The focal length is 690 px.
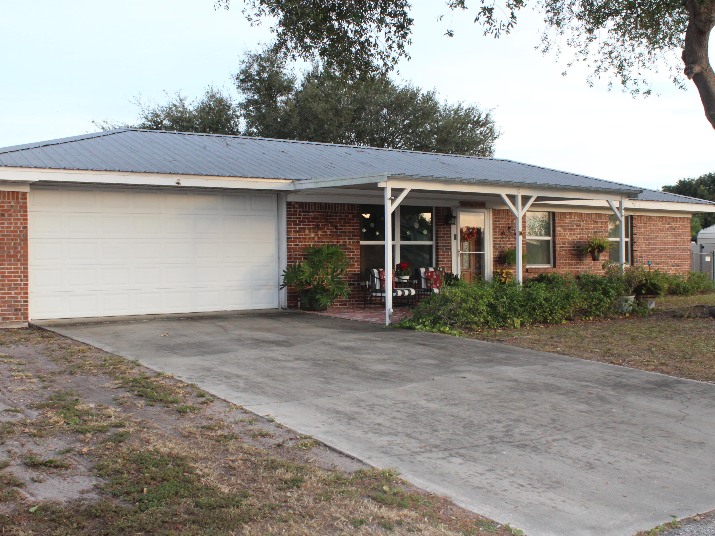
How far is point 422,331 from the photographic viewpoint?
10501 mm

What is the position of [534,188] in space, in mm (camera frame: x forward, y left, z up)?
(13113, -3409, 1526)

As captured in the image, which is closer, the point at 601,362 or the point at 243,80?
the point at 601,362

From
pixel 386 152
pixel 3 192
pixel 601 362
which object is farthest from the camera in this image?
pixel 386 152

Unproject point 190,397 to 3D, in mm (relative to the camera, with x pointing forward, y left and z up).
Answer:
(6024, 1461, -1134)

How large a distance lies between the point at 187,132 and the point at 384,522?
47.2ft

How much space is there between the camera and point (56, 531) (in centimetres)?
324

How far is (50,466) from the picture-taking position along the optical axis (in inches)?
163

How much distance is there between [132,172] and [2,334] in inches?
124

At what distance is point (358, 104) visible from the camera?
103 ft

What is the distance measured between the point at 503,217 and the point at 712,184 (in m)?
52.2

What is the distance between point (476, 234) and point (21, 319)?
9.98 m

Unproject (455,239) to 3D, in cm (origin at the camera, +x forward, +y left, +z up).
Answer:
(1605, -231, 66)

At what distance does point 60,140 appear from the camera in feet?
42.0

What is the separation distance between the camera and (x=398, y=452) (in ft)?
15.2

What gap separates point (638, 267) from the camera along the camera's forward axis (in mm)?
14103

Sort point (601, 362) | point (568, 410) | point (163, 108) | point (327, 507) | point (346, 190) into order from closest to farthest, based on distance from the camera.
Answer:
point (327, 507) → point (568, 410) → point (601, 362) → point (346, 190) → point (163, 108)

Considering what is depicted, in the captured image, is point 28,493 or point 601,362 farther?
point 601,362

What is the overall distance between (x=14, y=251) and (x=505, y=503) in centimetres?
935

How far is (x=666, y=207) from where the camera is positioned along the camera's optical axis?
65.0 ft

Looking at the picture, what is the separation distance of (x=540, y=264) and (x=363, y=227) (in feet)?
18.6

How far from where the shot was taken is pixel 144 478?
3.95 m

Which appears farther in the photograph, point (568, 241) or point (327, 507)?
point (568, 241)
